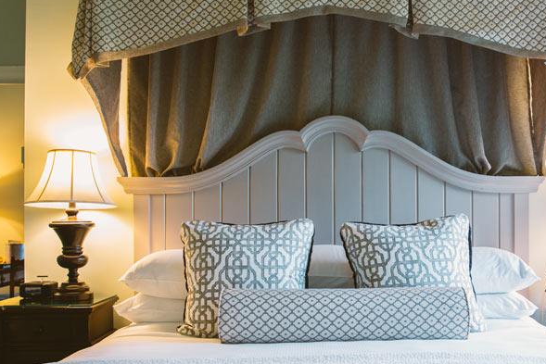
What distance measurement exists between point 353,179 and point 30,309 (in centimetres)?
152

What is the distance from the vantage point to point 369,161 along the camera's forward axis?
2893mm

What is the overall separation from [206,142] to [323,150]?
555mm

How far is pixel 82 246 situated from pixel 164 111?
0.74 m

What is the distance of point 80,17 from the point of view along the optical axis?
273 centimetres

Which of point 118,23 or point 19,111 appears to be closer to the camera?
point 118,23

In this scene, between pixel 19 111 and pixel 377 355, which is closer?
pixel 377 355

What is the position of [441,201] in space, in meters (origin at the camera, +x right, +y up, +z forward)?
(0.80, -0.09, 2.86)

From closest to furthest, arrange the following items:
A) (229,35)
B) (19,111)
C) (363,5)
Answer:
(363,5) → (229,35) → (19,111)

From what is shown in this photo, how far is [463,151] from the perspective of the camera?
9.58 feet

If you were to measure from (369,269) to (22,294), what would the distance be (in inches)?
62.3

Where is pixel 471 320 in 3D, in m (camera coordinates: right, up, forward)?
(0.71, -0.50, 2.11)

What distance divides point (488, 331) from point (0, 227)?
5.11 metres

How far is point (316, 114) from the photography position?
2962 millimetres

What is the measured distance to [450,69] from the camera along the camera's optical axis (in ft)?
9.76

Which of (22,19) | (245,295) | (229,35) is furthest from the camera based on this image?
(22,19)

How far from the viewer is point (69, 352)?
271 centimetres

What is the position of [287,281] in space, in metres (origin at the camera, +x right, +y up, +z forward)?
(0.06, -0.36, 2.23)

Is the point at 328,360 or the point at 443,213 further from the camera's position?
the point at 443,213

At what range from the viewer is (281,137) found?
2.91m

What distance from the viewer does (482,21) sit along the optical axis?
8.28 feet

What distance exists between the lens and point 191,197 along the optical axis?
9.75ft

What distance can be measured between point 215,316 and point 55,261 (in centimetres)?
127
